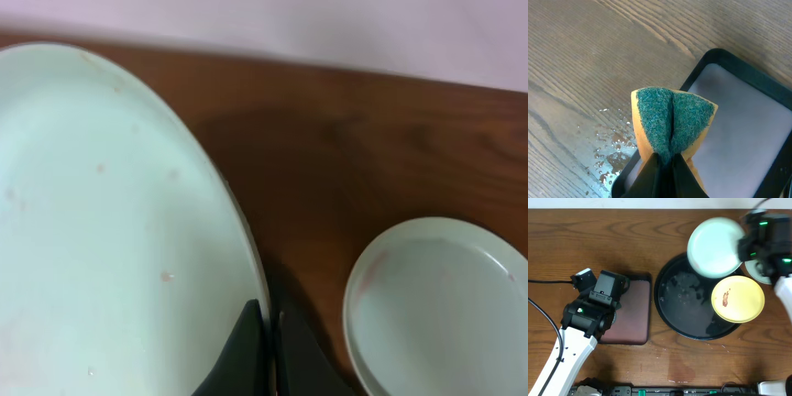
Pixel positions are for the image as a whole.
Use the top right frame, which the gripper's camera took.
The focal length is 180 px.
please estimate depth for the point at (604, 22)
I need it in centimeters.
I'd say 33.6 centimeters.
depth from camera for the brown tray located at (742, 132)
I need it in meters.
Depth: 0.275 meters.
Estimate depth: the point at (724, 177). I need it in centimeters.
Depth: 26.5 centimeters.
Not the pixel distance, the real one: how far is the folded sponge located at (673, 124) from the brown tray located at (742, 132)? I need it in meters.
About 0.215 meters.
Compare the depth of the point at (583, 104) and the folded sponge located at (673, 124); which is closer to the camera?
It's the folded sponge located at (673, 124).
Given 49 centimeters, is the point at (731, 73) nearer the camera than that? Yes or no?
yes
